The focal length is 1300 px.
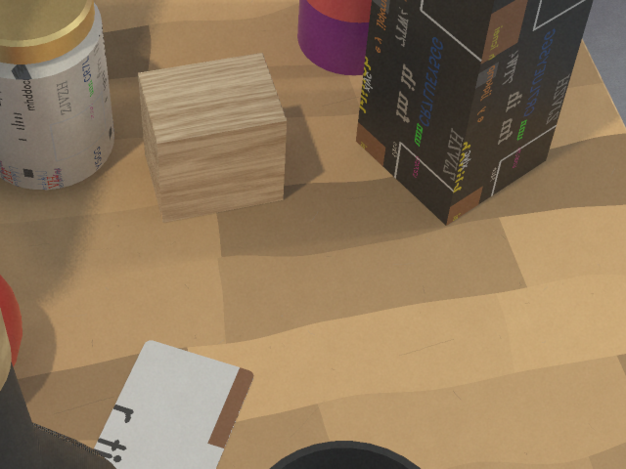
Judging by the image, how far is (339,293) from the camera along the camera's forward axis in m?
0.630

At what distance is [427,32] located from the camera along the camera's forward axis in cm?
58.5

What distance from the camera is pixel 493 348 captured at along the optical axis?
61.5cm

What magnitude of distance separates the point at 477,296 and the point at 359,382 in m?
0.077

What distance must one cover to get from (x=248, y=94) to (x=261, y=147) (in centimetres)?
2.6

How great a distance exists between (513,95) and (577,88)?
0.127 metres

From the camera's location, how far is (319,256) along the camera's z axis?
64.3cm

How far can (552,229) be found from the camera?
25.99 inches

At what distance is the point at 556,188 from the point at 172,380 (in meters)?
0.226

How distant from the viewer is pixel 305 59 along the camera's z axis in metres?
0.724

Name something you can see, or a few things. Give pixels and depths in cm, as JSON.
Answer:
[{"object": "block", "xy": [213, 136], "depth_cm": 60.9}]

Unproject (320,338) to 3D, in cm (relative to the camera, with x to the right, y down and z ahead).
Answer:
(0.3, 4.9, 61.4)

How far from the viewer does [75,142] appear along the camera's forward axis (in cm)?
63.3

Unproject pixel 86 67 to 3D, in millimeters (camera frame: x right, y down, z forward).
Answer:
(-105, -78, 604)

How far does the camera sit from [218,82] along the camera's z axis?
62.7 centimetres
